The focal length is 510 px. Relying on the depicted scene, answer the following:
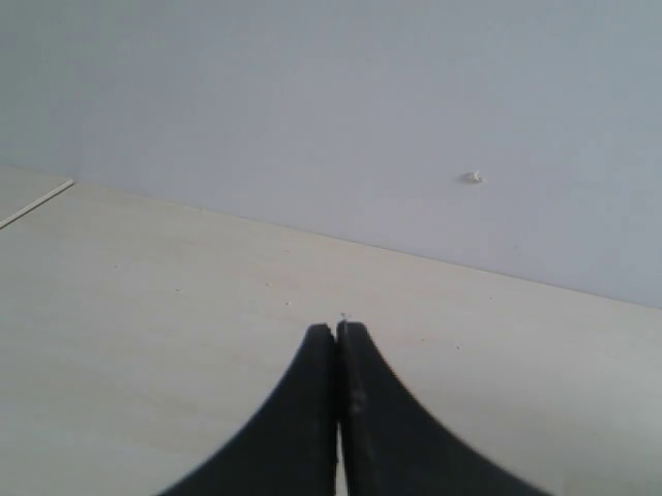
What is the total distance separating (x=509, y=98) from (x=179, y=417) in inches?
18.87

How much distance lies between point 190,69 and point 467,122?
33.5 centimetres

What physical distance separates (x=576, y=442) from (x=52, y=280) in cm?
48.4

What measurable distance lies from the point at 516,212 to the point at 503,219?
0.73 inches

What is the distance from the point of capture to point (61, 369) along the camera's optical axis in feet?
1.260

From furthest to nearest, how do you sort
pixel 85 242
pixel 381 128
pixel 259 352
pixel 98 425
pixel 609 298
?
1. pixel 609 298
2. pixel 381 128
3. pixel 85 242
4. pixel 259 352
5. pixel 98 425

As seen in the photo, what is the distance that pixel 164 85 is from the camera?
0.622m

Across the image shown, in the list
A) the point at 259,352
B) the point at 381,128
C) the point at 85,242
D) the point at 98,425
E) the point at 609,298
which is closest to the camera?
the point at 98,425

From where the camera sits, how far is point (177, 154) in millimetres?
663

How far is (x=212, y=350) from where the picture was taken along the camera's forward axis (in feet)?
1.442

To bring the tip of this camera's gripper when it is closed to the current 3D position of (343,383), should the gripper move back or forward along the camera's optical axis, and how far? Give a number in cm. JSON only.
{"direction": "back", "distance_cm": 2.8}

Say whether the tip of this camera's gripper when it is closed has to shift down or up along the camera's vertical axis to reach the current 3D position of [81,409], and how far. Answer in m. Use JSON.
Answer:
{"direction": "down", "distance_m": 0.095}

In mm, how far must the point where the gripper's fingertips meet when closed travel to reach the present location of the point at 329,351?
21

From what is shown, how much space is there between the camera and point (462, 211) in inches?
25.86

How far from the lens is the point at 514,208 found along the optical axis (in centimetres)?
64.9

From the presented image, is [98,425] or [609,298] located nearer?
[98,425]

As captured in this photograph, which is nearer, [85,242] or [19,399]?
[19,399]

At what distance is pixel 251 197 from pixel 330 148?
5.03 inches

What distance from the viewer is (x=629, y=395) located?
1.648 feet

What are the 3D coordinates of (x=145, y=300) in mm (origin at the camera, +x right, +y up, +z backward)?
(-174, -71, -485)

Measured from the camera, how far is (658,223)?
63.9 centimetres

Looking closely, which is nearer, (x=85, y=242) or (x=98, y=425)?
(x=98, y=425)

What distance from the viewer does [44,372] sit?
37.7 cm

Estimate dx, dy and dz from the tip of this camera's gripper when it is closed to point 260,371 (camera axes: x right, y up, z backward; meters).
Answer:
(-0.059, -0.090, -0.305)

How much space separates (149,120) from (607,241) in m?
0.601

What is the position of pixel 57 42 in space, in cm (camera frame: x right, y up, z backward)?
(-32.3, 21.7, -61.1)

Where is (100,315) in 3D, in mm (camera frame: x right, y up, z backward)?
(-201, -80, -451)
